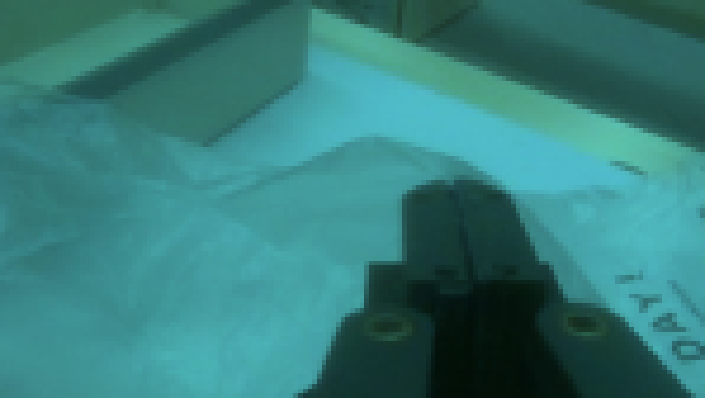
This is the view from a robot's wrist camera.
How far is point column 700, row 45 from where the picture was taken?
2214 mm

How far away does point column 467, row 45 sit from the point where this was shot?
2043 mm

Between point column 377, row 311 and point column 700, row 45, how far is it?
2610 mm

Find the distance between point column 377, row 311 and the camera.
73 mm

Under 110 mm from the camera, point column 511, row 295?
yep

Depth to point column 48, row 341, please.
282 mm

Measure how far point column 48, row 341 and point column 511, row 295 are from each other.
265 mm

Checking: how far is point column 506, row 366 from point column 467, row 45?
2078 mm

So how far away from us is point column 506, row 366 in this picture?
78 mm

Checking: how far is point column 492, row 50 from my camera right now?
2037 mm

